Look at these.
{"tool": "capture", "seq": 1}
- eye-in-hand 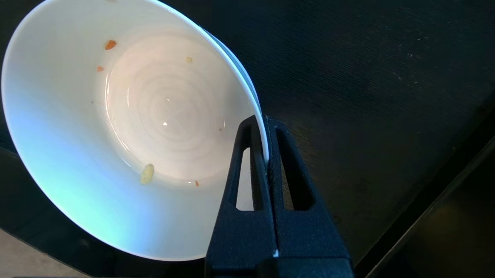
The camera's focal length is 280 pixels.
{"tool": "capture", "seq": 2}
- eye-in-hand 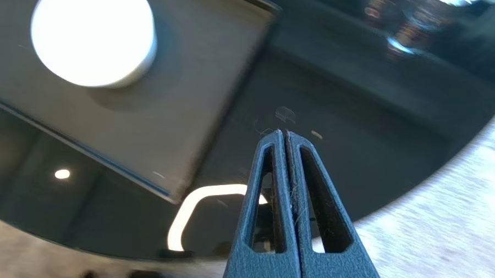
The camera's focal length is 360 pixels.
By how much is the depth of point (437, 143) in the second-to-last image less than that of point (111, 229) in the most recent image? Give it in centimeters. 22.4 centimetres
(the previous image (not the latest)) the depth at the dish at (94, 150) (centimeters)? around 16.0 centimetres
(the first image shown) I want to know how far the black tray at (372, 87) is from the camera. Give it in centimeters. around 16.0 centimetres
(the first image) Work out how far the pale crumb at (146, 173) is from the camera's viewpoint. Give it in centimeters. around 17.5 centimetres
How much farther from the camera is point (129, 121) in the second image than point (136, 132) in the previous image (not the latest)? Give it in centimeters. 23.3 centimetres
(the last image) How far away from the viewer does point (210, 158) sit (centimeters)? around 39.5 centimetres
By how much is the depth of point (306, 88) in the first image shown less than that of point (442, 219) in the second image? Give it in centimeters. 60.5 centimetres
